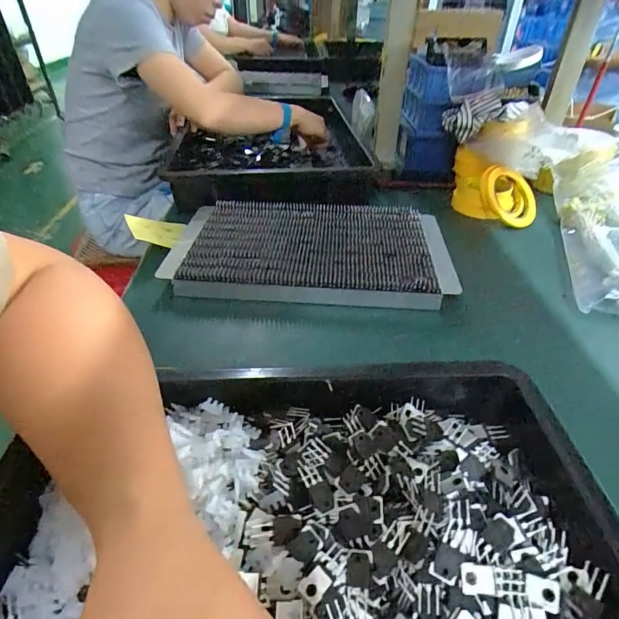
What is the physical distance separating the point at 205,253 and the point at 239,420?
29.5cm

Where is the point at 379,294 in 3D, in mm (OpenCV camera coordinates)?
(86, -18, 498)

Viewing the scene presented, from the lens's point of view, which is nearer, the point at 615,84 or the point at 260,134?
the point at 260,134

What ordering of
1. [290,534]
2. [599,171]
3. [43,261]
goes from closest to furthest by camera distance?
1. [290,534]
2. [43,261]
3. [599,171]

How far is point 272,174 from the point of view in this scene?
2.247 ft

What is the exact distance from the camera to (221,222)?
62.1cm

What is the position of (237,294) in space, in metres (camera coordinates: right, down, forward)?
(-0.090, -0.019, 0.513)

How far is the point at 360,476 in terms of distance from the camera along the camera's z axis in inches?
11.02

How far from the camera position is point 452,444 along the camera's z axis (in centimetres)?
30.8

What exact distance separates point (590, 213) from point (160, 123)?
2.747ft

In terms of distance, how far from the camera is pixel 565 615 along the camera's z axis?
0.22 m

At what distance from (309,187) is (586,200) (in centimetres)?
47.2

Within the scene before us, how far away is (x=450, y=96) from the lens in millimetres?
771

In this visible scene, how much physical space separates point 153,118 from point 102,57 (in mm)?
145

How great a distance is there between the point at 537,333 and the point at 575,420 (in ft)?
0.43

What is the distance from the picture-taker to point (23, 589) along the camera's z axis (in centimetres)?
22.8

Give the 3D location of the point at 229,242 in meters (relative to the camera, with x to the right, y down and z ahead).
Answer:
(-0.112, -0.094, 0.570)

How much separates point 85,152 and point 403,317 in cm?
85.9

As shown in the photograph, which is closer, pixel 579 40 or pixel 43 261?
pixel 43 261

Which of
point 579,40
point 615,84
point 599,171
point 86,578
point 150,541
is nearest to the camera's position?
point 150,541

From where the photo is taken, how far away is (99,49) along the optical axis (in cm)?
82.5

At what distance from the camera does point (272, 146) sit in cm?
85.3

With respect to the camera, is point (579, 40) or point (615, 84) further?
point (615, 84)
